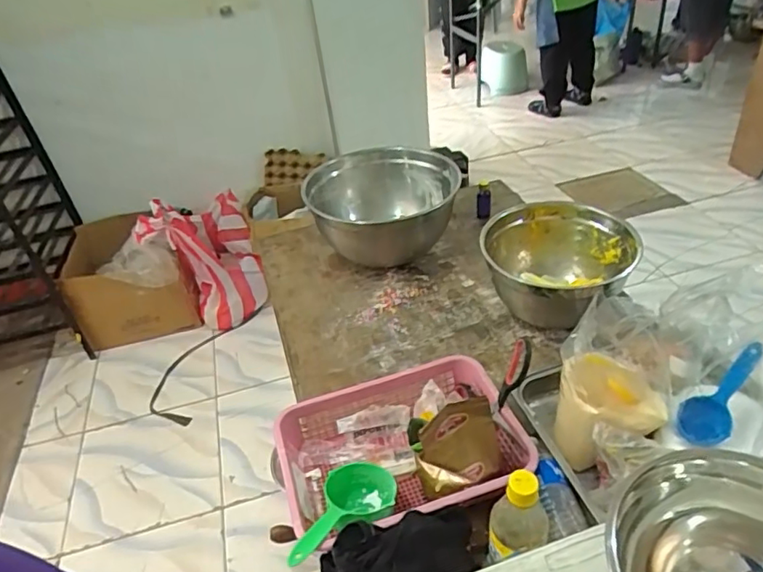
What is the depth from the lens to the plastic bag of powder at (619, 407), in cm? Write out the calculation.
Edge pixels: (560, 451), (661, 394)
True span across the line of sight ≈ 15.6 cm
Span in the image = √((661 - 560)² + (451 - 394)²) = 116 px
Focal length ≈ 570 px
Depth = focal length × true span / span in the image = 570 × 15.6 / 116 = 76.7 cm
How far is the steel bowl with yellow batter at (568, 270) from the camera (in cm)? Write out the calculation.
Edge pixels: (481, 253), (643, 253)
True span across the line of sight ≈ 28.2 cm
Span in the image = 643 - 481 = 162 px
Depth = focal length × true span / span in the image = 570 × 28.2 / 162 = 99.2 cm
